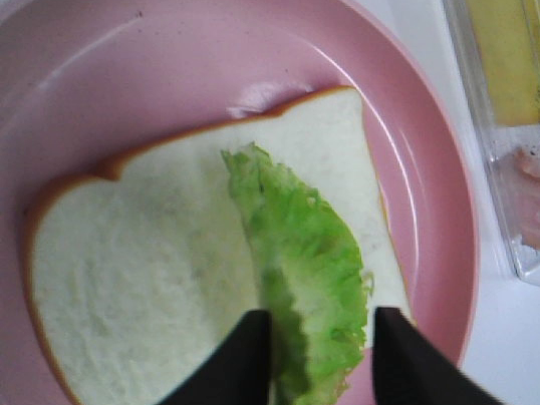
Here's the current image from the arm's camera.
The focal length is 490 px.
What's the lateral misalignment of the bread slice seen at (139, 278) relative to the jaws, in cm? left: 5.5 cm
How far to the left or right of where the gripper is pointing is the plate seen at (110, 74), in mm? left: 67 mm
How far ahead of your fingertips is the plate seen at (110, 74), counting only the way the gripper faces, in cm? 6.7 cm
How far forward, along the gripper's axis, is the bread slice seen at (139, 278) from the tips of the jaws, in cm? 3.6 cm
